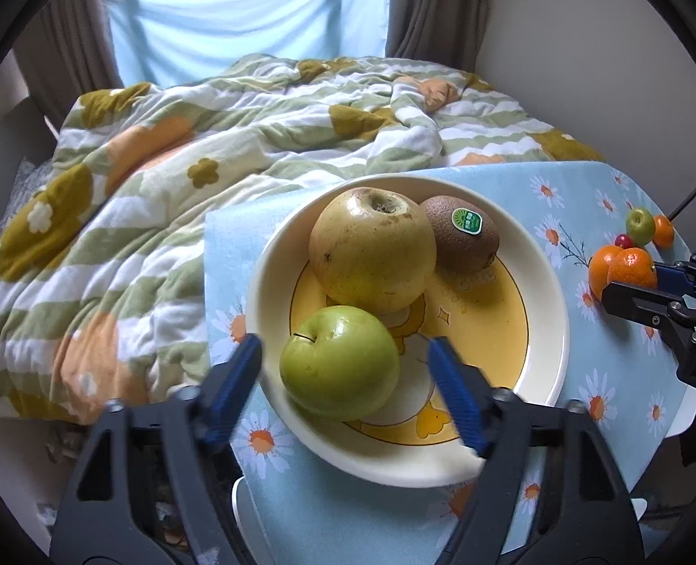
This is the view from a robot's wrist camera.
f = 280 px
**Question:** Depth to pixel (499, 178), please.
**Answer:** About 25.5 centimeters.

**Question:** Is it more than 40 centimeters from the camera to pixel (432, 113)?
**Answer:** Yep

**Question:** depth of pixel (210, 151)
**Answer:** I'd say 47.2 centimeters.

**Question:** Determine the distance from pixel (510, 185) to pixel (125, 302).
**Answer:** 58.5 centimeters

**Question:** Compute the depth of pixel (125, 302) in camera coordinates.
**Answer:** Close to 36.0 centimeters.

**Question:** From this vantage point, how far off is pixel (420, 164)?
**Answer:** That's 45.1 centimeters.

